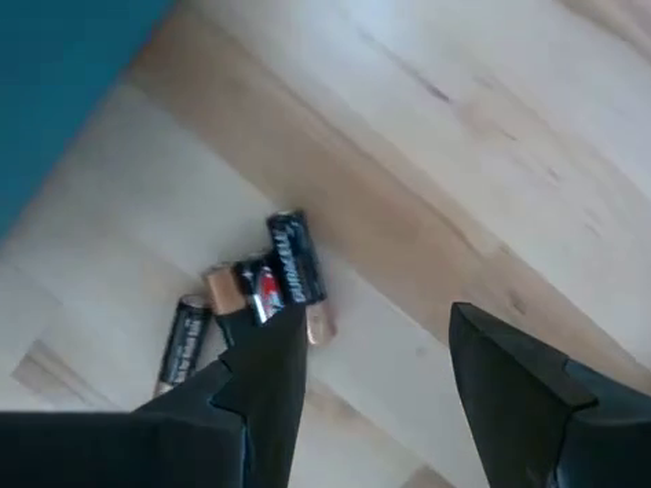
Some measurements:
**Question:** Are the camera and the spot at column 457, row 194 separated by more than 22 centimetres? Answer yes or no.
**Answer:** no

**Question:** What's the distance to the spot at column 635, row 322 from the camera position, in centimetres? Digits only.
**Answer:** 16.4

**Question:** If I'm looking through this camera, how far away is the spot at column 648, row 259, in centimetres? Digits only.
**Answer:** 15.9

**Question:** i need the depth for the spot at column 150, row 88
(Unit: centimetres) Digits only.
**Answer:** 16.0

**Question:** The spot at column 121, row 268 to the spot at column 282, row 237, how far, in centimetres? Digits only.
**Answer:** 7.0

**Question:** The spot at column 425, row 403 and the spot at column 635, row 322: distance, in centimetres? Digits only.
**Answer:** 8.4

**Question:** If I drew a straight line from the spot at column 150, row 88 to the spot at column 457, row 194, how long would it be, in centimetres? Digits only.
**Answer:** 11.6

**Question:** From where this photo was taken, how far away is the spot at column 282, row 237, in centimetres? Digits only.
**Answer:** 15.5

